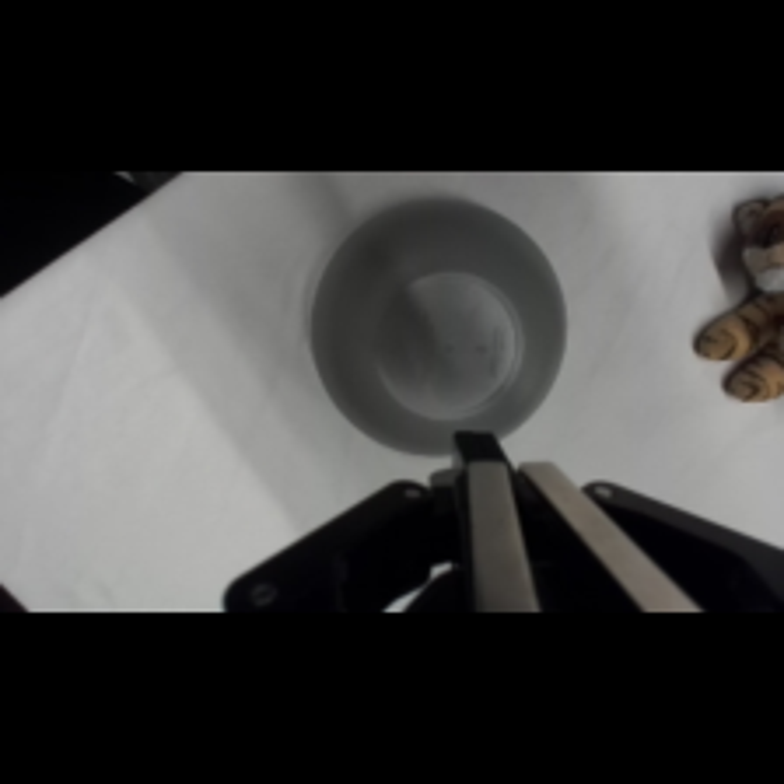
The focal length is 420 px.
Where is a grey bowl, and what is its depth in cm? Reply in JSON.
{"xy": [435, 320], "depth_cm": 23.9}
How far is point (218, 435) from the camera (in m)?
0.31
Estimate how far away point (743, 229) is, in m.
0.27
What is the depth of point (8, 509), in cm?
32.6
